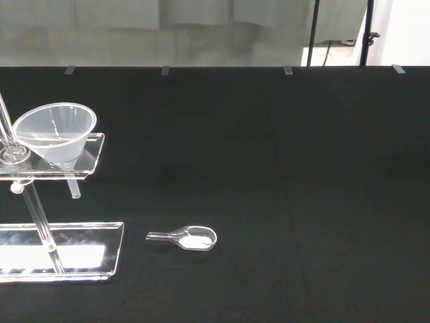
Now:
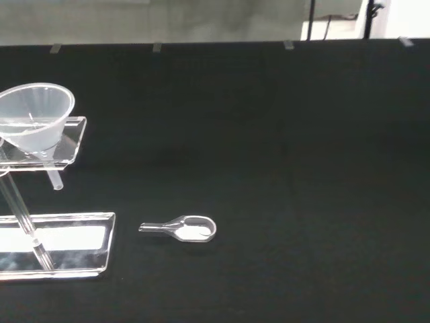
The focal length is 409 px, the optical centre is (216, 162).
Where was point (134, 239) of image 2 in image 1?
[141, 247]
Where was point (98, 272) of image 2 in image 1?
[108, 276]
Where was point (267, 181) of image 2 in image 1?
[265, 196]
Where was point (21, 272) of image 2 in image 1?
[36, 275]
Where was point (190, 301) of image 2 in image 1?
[192, 303]
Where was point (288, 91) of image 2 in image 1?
[287, 114]
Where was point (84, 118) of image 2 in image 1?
[102, 134]
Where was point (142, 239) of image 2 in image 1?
[148, 247]
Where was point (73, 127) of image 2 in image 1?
[93, 142]
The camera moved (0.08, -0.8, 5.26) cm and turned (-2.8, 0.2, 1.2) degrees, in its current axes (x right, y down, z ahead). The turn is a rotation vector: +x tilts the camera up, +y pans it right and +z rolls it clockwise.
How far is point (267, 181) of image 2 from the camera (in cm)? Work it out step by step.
Same point in image 1: (265, 196)
Lens distortion: small
Without the rotation = (265, 196) rotated by (2.8, -0.2, -1.2) degrees = (264, 175)
Disparity in y = 175 − 181 = -6 px, too small to triangulate
Estimated depth ≈ 64.8 cm
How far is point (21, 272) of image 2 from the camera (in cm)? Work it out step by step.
Same point in image 1: (36, 275)
Lens distortion: small
Without the rotation = (36, 275) rotated by (2.8, -0.2, -1.2) degrees = (39, 258)
Disparity in x = 39 − 21 = 18 px
Pixels from centre = 39 − 216 = -177 px
Depth = (focal length × move right − pixels from centre × move ahead) / disparity = (409 × 0.08 − (-177) × 5.26) / 18 = (32.72 − (-931.02)) / 18 = 963.74 / 18 = 53.5 cm
